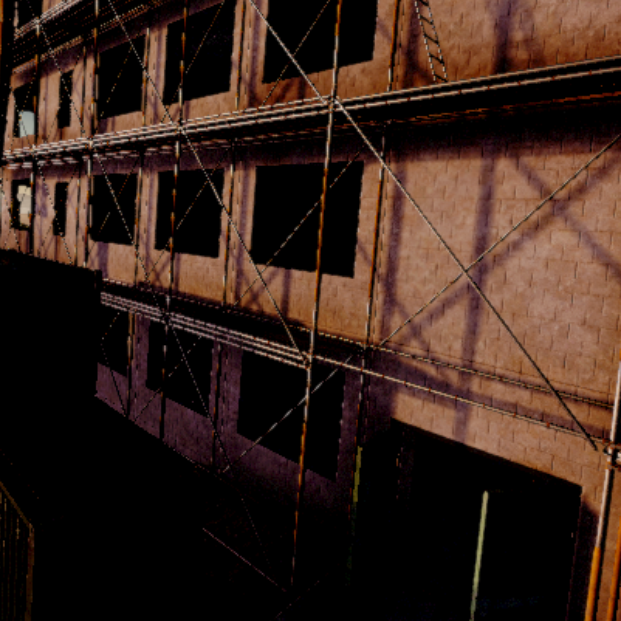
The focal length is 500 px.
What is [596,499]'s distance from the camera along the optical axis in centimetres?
714

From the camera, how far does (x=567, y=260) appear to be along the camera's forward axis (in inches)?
279

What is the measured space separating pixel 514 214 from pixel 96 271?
7.77m

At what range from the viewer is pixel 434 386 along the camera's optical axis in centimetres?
851

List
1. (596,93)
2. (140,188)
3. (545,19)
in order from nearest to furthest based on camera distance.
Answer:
1. (596,93)
2. (545,19)
3. (140,188)

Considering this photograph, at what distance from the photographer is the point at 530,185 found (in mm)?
7295

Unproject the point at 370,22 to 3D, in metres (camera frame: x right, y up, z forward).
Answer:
(1.63, 7.96, 13.12)

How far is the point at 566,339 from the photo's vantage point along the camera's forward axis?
7.19 metres

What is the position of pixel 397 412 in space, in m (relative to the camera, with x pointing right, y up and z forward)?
(1.48, -1.74, 9.01)

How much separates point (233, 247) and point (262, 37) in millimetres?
4732

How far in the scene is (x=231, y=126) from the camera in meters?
8.77

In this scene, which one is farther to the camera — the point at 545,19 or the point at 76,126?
the point at 76,126

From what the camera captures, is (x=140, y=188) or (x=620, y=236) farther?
(x=140, y=188)

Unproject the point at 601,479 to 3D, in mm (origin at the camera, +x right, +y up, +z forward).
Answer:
(3822, -2187, 7084)

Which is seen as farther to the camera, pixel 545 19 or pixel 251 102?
pixel 251 102

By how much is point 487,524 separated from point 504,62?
6.58 m

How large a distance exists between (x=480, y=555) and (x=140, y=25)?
49.9ft

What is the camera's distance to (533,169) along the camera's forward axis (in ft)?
23.8

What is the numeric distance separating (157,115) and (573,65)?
11122 millimetres

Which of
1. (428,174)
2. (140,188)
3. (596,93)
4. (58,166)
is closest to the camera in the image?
(596,93)

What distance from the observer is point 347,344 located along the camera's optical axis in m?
9.03

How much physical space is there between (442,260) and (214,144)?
659 cm

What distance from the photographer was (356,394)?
954cm
